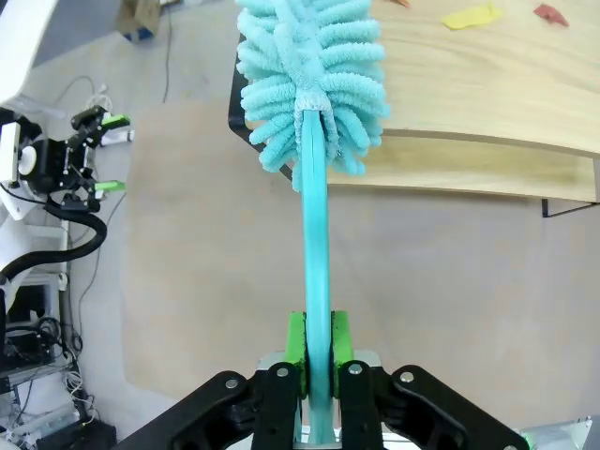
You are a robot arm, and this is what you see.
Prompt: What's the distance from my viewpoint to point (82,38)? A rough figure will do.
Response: 178 centimetres.

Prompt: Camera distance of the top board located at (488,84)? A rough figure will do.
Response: 18 centimetres.

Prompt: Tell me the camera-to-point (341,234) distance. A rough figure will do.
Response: 54 centimetres.

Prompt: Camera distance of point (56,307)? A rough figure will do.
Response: 176 centimetres.

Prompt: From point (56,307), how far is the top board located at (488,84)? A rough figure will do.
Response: 230 centimetres.

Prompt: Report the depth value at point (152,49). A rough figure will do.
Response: 159 centimetres.

